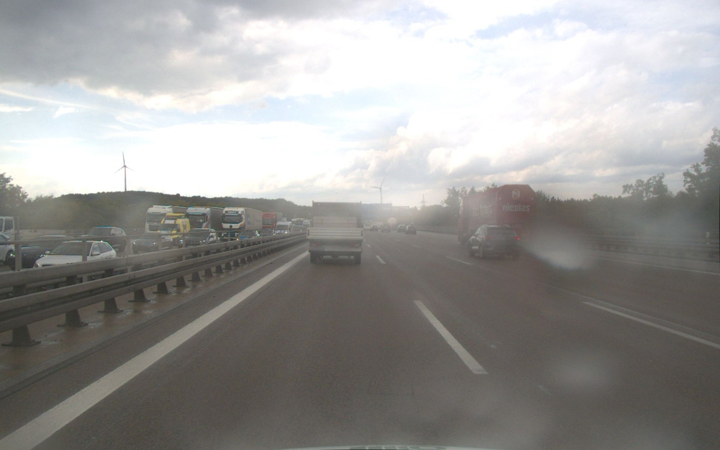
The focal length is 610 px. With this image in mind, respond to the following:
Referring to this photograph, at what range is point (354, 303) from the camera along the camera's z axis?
37.2ft

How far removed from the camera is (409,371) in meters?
6.13

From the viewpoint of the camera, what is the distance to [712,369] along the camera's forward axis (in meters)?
6.34

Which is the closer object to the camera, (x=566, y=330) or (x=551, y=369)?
(x=551, y=369)

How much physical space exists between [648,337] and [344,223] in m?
15.3

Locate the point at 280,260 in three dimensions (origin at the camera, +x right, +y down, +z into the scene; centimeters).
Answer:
(-333, 147, 2364)

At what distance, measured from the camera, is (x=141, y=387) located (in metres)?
5.46

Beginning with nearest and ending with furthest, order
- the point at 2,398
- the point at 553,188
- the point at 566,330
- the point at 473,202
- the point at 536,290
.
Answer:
the point at 2,398 → the point at 566,330 → the point at 536,290 → the point at 553,188 → the point at 473,202

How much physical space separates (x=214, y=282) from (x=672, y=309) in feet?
32.0

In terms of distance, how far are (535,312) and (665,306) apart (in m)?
2.78

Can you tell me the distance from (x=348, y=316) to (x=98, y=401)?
5.14 metres

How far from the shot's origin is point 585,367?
642 centimetres

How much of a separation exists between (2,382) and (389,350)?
3.95m

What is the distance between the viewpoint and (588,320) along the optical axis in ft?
31.8

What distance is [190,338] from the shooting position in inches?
308

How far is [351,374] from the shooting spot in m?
6.09

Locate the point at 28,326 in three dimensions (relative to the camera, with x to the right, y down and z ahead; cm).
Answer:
(-388, 115, 696)

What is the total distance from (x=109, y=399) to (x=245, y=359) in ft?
5.34

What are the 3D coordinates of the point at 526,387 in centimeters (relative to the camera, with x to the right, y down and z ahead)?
(149, 147, 561)

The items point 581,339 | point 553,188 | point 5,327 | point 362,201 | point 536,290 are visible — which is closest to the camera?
point 5,327

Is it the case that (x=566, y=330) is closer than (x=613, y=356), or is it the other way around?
(x=613, y=356)

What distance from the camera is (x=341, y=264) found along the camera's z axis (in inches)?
856

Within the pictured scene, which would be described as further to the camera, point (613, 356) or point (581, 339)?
point (581, 339)
